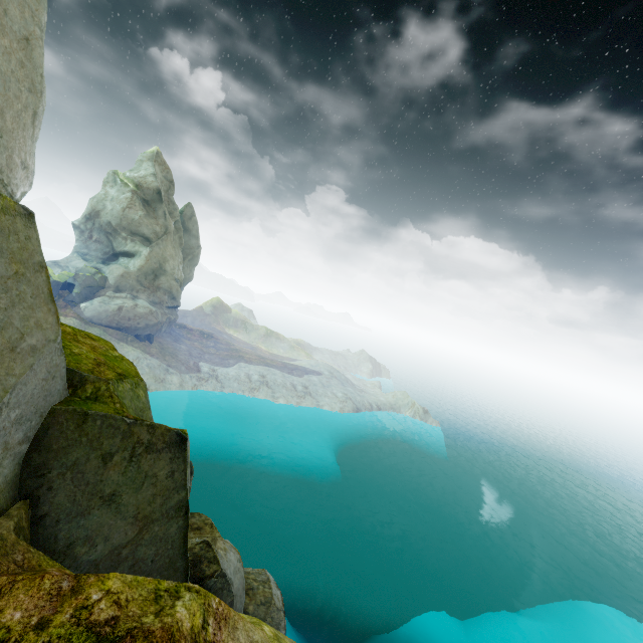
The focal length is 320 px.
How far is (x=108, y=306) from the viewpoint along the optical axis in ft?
137

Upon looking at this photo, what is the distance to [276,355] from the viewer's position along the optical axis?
72.9 m

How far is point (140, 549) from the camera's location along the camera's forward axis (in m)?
7.99

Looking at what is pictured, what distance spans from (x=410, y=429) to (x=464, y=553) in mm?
22071

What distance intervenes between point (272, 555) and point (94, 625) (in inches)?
1343

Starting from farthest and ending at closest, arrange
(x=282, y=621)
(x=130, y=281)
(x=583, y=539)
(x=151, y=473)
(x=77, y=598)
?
(x=583, y=539), (x=130, y=281), (x=282, y=621), (x=151, y=473), (x=77, y=598)

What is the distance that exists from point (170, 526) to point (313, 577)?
3070 cm

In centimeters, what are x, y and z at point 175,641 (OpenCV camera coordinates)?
(-233, 511, 513)

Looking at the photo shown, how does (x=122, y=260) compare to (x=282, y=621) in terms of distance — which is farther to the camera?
(x=122, y=260)

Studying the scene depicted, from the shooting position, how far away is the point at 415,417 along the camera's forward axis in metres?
61.9

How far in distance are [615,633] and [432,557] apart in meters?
19.2

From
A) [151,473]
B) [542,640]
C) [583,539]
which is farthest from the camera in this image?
[583,539]

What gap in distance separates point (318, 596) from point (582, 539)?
51.7m

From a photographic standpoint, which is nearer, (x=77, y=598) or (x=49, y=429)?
(x=77, y=598)

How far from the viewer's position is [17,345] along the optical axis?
21.4 ft

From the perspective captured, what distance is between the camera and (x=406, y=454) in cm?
5891

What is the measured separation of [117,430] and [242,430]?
3356cm

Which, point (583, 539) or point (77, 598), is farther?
point (583, 539)

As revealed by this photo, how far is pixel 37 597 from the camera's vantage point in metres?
4.98

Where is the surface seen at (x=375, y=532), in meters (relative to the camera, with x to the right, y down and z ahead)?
(6.66, 26.19, 39.81)

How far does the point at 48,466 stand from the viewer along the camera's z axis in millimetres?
7055

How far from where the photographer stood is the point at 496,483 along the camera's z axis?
67.6 meters

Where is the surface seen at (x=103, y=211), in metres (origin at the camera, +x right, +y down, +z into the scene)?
(-33.32, -16.85, 49.25)
